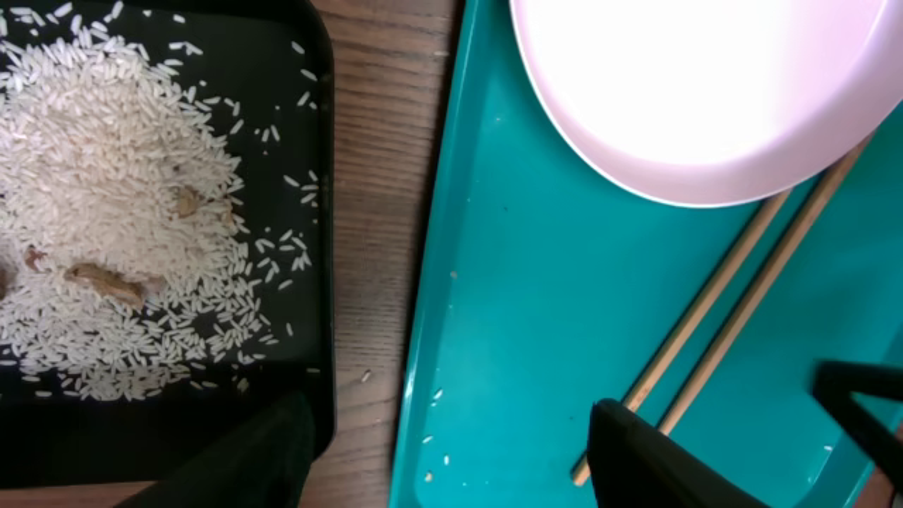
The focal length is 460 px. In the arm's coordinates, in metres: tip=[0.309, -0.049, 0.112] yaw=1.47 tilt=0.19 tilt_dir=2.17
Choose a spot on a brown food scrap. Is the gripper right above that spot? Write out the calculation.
Brown food scrap: pixel (86, 274)
Where the gripper would land: (411, 243)
Offset right in the picture: about -0.132 m
Offset up in the picture: about -0.006 m
Picture right, in the arm's axes = (cos(yaw), sin(yaw)) = (cos(1.47), sin(1.47)) = (0.101, 0.995)
Picture up, in the arm's axes = (-sin(yaw), cos(yaw)) = (-0.995, 0.101)
Move = offset right * picture right + offset up * picture up = -0.132 * (0.101, 0.995) + (-0.006) * (-0.995, 0.101) = (-0.007, -0.132) m
Target = tip + move = (0.309, -0.049) + (-0.007, -0.132) = (0.302, -0.181) m
Distance to move = sqrt((-0.007)^2 + (-0.132)^2) = 0.132 m
Lined up (within 0.02 m)? 0.132 >= 0.02, so no
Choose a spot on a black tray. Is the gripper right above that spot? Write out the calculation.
Black tray: pixel (76, 442)
Where the gripper would land: (411, 243)
Offset right in the picture: about -0.147 m
Offset up in the picture: about -0.079 m
Picture right, in the arm's axes = (cos(yaw), sin(yaw)) = (cos(1.47), sin(1.47)) = (0.101, 0.995)
Picture up, in the arm's axes = (-sin(yaw), cos(yaw)) = (-0.995, 0.101)
Move = offset right * picture right + offset up * picture up = -0.147 * (0.101, 0.995) + (-0.079) * (-0.995, 0.101) = (0.064, -0.154) m
Target = tip + move = (0.309, -0.049) + (0.064, -0.154) = (0.373, -0.203) m
Distance to move = sqrt(0.064^2 + (-0.154)^2) = 0.167 m
Lined up (within 0.02 m)? 0.167 >= 0.02, so no
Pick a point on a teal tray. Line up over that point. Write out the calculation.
Teal tray: pixel (569, 265)
Where the gripper would land: (411, 243)
Offset right in the picture: about 0.076 m
Offset up in the picture: about -0.012 m
Picture right, in the arm's axes = (cos(yaw), sin(yaw)) = (cos(1.47), sin(1.47)) = (0.101, 0.995)
Picture up, in the arm's axes = (-sin(yaw), cos(yaw)) = (-0.995, 0.101)
Move = offset right * picture right + offset up * picture up = 0.076 * (0.101, 0.995) + (-0.012) * (-0.995, 0.101) = (0.020, 0.074) m
Target = tip + move = (0.309, -0.049) + (0.020, 0.074) = (0.329, 0.025) m
Distance to move = sqrt(0.020^2 + 0.074^2) = 0.077 m
Lined up before the move (within 0.02 m)? 0.077 >= 0.02, so no
